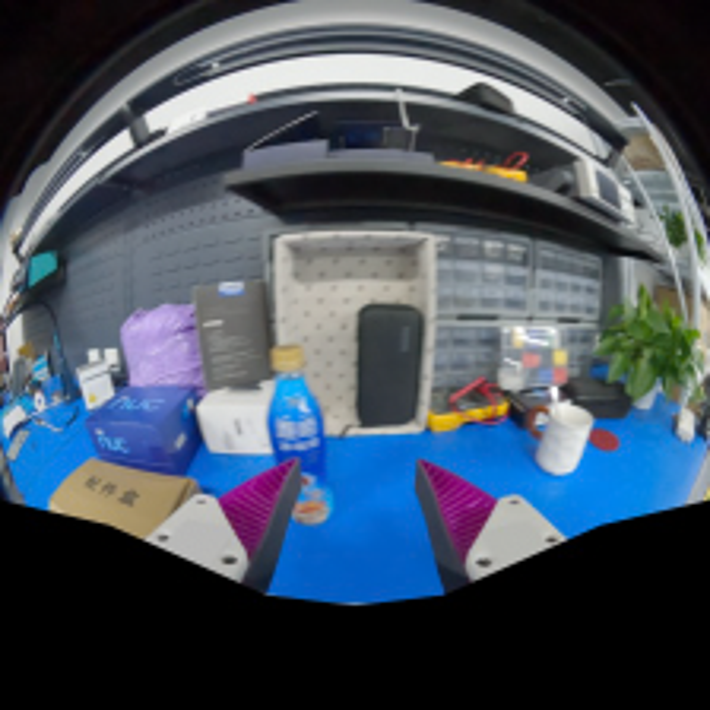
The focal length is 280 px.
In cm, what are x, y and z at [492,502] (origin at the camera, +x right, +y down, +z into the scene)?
(5.5, 6.1, 9.0)

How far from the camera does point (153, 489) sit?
252 mm

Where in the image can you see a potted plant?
(657, 350)

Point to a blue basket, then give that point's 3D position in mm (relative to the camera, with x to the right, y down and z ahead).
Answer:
[144, 429], at (-310, 111, 301)

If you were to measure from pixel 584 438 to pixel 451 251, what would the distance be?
0.415 metres

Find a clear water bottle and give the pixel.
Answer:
(296, 423)

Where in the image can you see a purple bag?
(163, 347)

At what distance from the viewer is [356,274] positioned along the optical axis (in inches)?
19.29

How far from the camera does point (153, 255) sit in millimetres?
624

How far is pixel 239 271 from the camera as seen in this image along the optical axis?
2.138 ft

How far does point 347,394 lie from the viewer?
55.0cm

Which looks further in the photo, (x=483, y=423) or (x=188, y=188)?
(x=188, y=188)

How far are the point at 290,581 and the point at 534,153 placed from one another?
3.199ft

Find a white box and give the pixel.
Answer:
(236, 419)

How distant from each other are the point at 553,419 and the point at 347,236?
423mm

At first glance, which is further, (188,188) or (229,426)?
(188,188)

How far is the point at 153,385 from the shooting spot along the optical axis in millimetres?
454

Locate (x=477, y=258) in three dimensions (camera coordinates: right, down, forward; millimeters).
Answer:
(241, -191, 495)

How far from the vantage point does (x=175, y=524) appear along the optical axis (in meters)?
0.066

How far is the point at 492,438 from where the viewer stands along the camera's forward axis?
449 mm

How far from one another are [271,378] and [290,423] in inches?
11.66

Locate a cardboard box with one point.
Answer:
(122, 499)

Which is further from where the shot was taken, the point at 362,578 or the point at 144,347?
the point at 144,347
